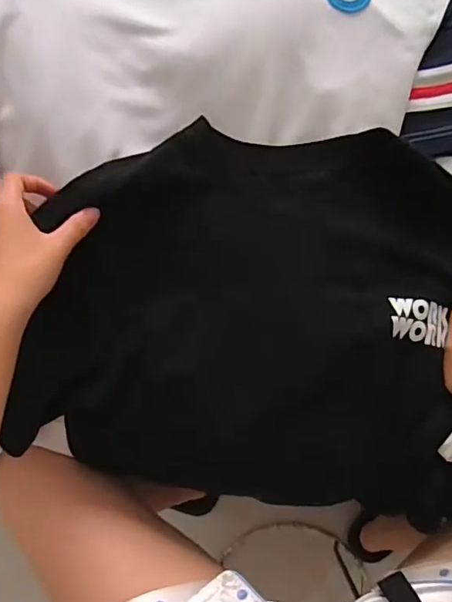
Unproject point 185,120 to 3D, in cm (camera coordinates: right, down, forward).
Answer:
(-3.6, -16.9, 52.0)

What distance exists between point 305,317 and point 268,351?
5.1 centimetres

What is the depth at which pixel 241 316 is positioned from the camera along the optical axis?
1.675 feet

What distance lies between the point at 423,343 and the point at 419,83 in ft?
0.866

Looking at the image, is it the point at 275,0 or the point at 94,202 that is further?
the point at 275,0

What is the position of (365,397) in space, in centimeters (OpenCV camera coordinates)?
(14.3, 10.0, 47.6)

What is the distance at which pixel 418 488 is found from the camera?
1.587 feet

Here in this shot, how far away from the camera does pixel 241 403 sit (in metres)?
0.507

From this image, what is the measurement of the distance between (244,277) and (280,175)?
0.105 meters

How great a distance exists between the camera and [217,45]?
1.720 feet

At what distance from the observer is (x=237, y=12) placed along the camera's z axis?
20.92 inches

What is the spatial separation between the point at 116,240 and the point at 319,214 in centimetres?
19.9

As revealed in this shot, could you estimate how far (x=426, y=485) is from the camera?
49.0cm

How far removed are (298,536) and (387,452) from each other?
21.65 inches

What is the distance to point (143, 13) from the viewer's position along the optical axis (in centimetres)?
52.8

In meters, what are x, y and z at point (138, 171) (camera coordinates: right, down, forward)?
(-0.079, -0.115, 0.498)

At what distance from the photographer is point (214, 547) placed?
0.929 metres

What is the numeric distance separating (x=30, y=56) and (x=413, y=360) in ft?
1.504

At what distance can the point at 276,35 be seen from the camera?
526 millimetres
